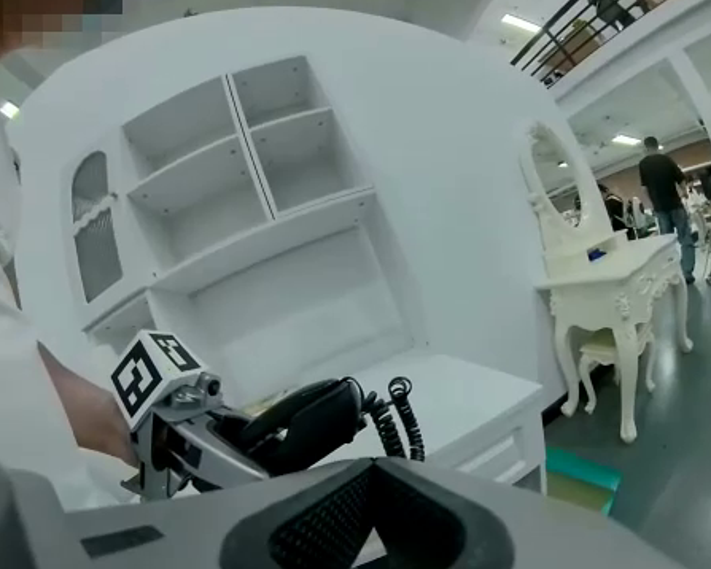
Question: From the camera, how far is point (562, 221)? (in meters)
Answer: 0.981 m

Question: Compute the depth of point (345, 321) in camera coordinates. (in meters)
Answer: 0.843 m

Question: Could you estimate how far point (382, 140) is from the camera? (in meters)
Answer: 0.943 m

